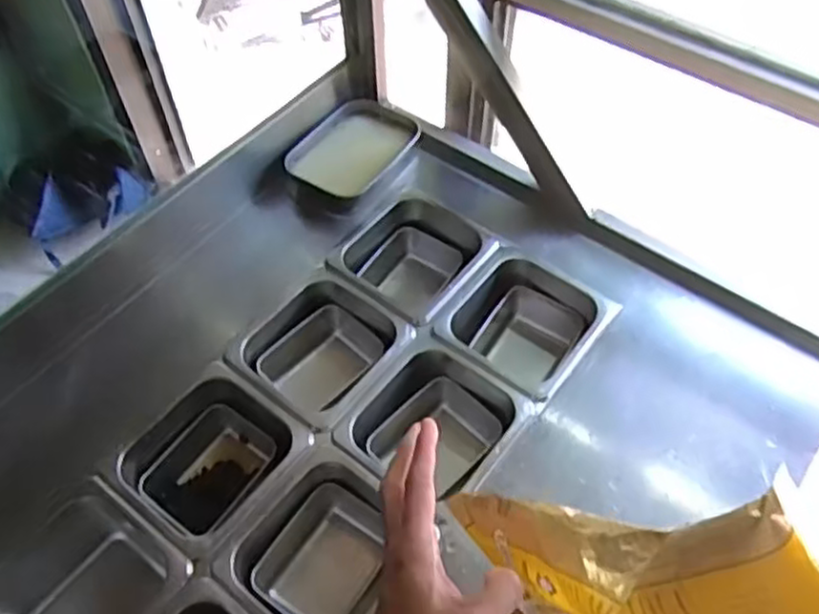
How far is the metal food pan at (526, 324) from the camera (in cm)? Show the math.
Edges: (468, 280), (581, 359)
Real span: about 17.4 cm
Span in pixels = sqrt((581 - 468)^2 + (359 - 280)^2) = 138 px
Focal length: about 730 px
Depth = focal length * real span / span in pixels = 730 * 17.4 / 138 = 92.0 cm
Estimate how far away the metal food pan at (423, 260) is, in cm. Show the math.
Edges: (454, 212), (373, 299)
Real span: about 15.9 cm
Span in pixels = sqrt((454 - 373)^2 + (299 - 212)^2) = 119 px
Depth = focal length * real span / span in pixels = 730 * 15.9 / 119 = 97.5 cm
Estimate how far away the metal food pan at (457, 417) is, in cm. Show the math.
Edges: (464, 365), (377, 474)
Real span: about 16.3 cm
Span in pixels = sqrt((464 - 377)^2 + (474 - 365)^2) = 139 px
Depth = focal length * real span / span in pixels = 730 * 16.3 / 139 = 85.6 cm
